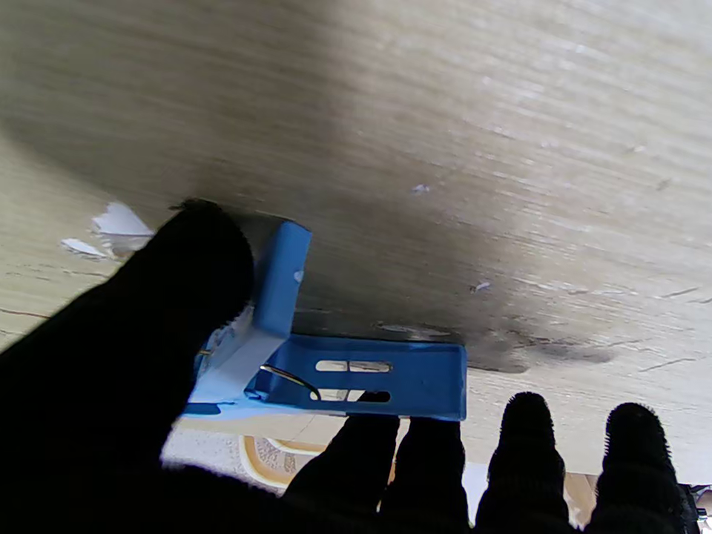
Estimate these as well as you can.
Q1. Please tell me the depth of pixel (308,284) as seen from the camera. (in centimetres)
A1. It's about 12.4 cm away.

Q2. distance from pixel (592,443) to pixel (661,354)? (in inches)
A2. Best guess: 7.4 in.

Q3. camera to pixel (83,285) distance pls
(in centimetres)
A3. Looks like 14.4 cm.

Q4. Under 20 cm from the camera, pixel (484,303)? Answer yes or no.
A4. yes

